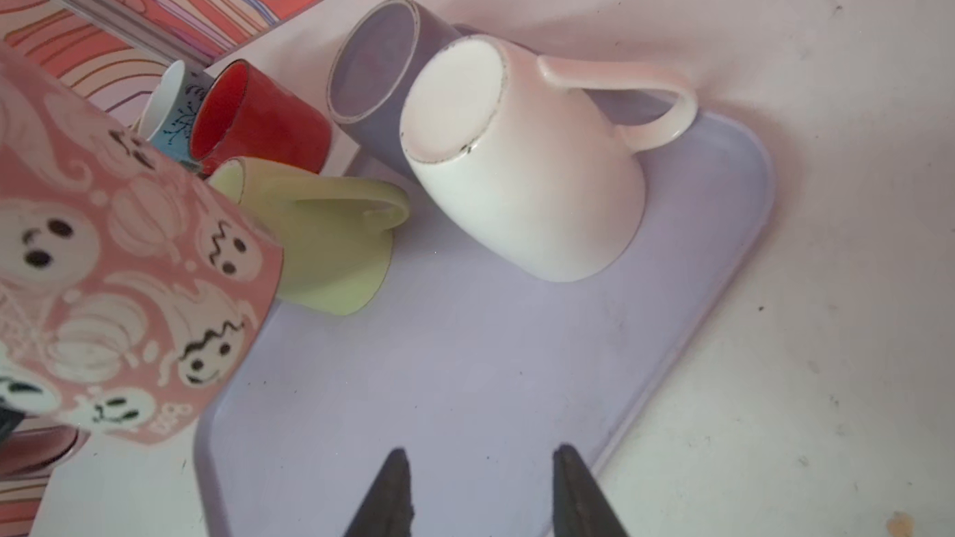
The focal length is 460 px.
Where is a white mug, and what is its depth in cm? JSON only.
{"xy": [524, 164], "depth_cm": 16.1}
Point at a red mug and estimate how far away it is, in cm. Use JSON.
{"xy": [255, 121], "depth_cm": 36.4}
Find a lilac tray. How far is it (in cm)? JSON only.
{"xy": [483, 367], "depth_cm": 24.6}
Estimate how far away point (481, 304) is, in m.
0.260
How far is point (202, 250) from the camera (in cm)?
15.6
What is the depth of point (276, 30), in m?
0.599
